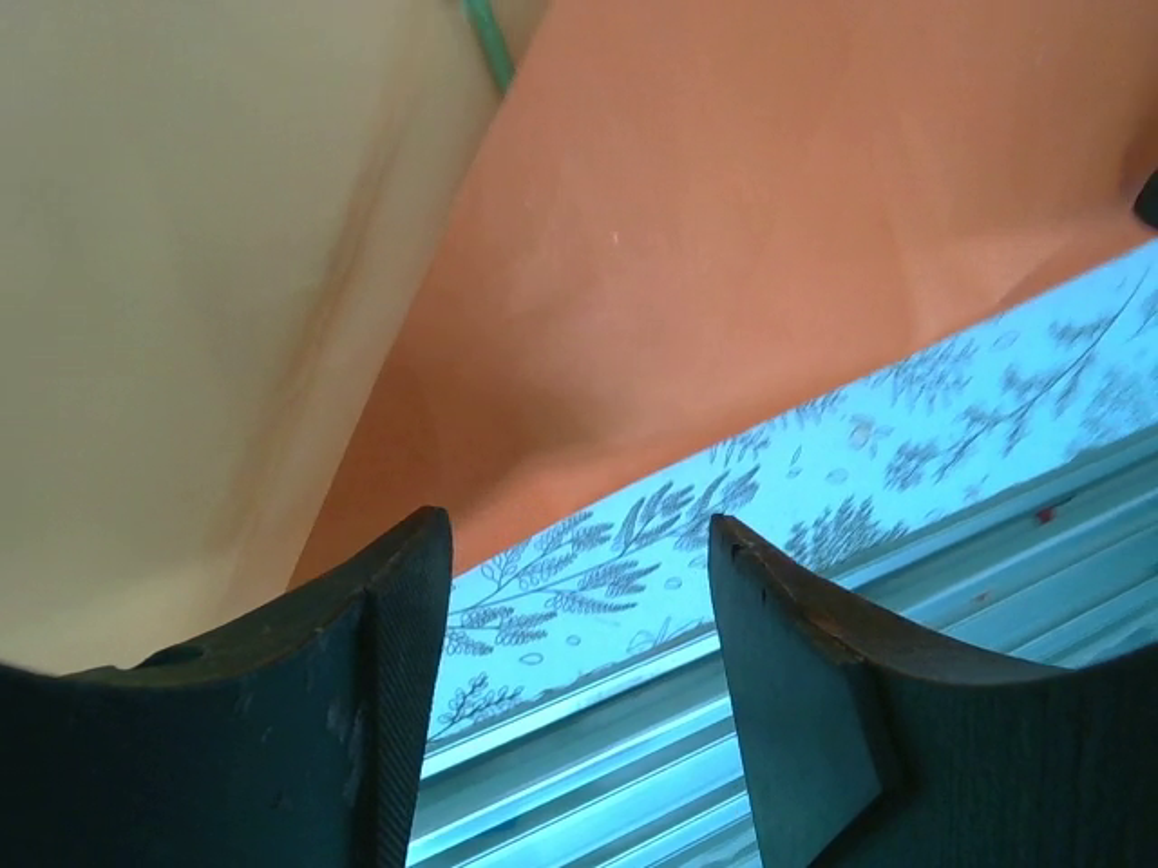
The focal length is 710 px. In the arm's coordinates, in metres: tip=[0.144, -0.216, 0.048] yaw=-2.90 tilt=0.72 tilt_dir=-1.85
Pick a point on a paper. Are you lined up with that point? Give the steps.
Paper: at (760, 237)
Spot straight below the gripper: (518, 470)
Offset right in the picture ≈ 0.068 m
Offset up in the picture ≈ 0.058 m
Picture right, in the arm's axes = (cos(yaw), sin(yaw)) = (cos(-2.90), sin(-2.90)) = (-0.971, -0.239)
Picture up, in the arm's axes = (-sin(yaw), cos(yaw)) = (0.239, -0.971)
Move = offset right × picture right + offset up × picture up = 0.068 × (-0.971, -0.239) + 0.058 × (0.239, -0.971) = (-0.052, -0.073) m
Goal = tip + move = (0.144, -0.216) + (-0.052, -0.073) = (0.092, -0.289) m
Length of the move = √((-0.052)² + (-0.073)²) = 0.090 m
Lined up (within 0.02 m)? 0.090 ≥ 0.02, so no
